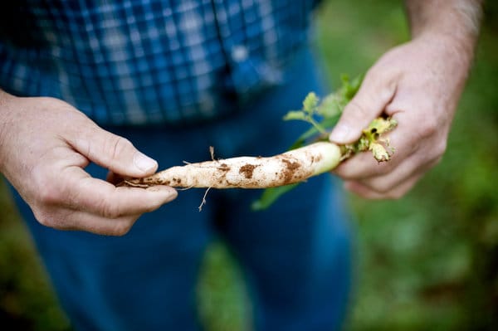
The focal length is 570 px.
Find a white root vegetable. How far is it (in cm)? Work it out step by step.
Location: (249, 170)
Opposite edges: (121, 183), (340, 158)
Span in pixels = sqrt((340 - 121)^2 + (183 - 158)^2) = 220 px
Physical span ≈ 17.0 cm
Depth = focal length * physical span / span in pixels = 570 * 17.0 / 220 = 44.0 cm
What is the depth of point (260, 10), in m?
0.481
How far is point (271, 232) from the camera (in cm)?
59.4
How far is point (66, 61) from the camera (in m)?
0.462
